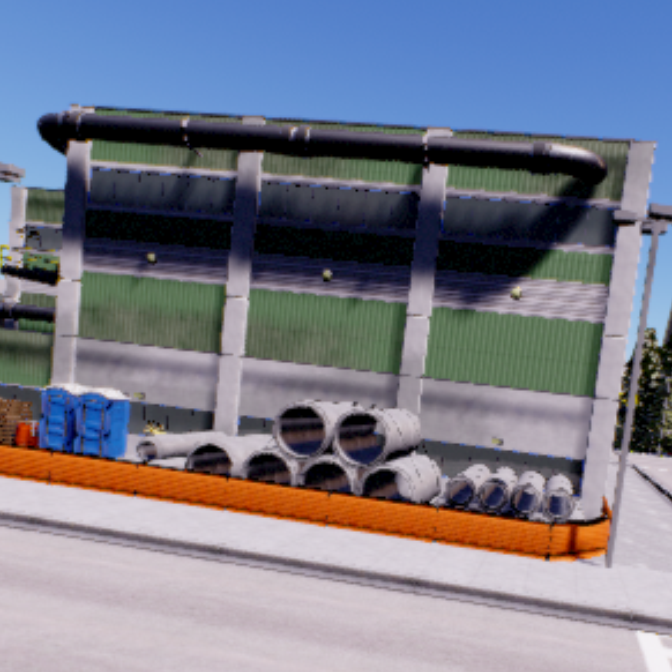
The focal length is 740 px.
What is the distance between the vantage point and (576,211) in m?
29.7

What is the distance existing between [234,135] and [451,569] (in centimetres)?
2105

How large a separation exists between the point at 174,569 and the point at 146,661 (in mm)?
5511

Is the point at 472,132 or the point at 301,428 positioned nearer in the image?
the point at 301,428

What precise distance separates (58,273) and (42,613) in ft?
83.1

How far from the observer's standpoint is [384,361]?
31367 mm

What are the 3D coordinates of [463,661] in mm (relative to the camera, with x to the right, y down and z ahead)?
(2235, 5730, 12118)

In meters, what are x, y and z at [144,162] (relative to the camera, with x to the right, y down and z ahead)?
(-8.03, -7.19, 35.42)

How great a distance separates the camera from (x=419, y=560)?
1855 cm

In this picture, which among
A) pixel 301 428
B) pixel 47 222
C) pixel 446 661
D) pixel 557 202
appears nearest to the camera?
pixel 446 661

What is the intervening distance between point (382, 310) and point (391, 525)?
12238mm

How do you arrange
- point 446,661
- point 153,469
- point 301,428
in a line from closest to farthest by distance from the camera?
point 446,661 → point 153,469 → point 301,428

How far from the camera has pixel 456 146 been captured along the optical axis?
2954 centimetres

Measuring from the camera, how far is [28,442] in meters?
34.0

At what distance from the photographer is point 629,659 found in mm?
12803

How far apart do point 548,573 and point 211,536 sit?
8.89 m

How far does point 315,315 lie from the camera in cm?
3246

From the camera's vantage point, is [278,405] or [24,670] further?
[278,405]

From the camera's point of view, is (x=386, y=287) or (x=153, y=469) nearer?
(x=153, y=469)

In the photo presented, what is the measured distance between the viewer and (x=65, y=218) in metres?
36.1

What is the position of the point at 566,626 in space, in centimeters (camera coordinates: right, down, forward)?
(495, 620, 1456)

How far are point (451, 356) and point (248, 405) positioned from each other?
9177 mm

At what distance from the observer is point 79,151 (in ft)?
119
